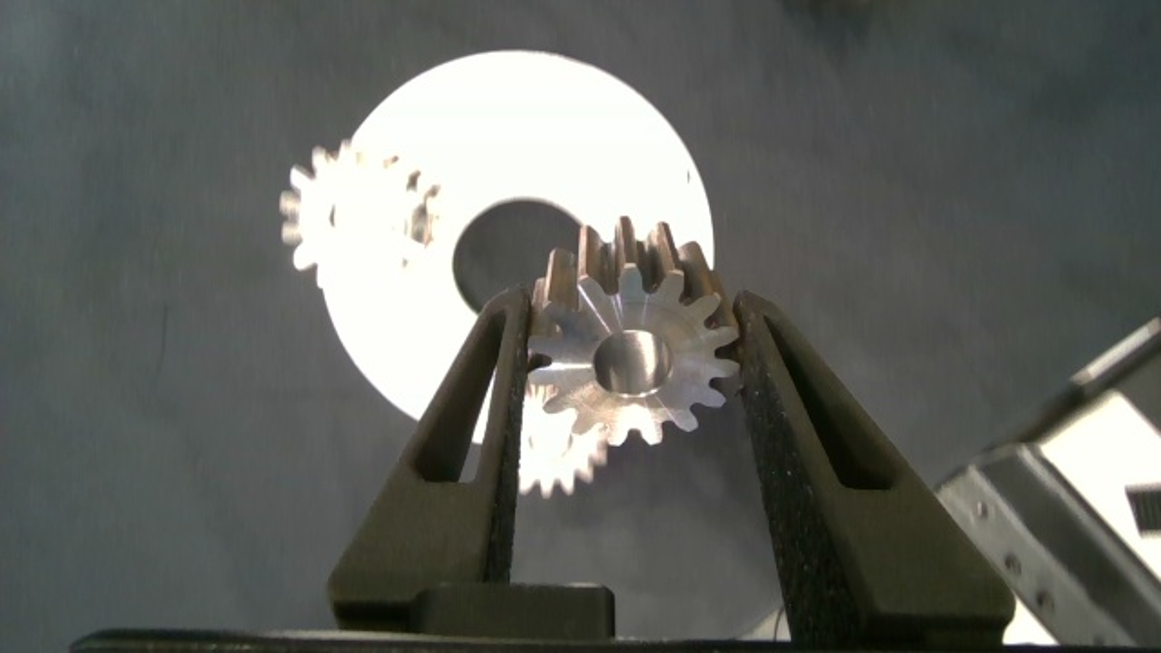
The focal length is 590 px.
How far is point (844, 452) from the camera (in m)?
0.09
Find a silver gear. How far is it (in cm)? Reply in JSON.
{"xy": [630, 302], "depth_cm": 10.7}
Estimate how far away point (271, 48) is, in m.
0.18
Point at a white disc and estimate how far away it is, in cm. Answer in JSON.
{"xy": [521, 126], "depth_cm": 19.3}
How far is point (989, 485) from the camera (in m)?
0.34
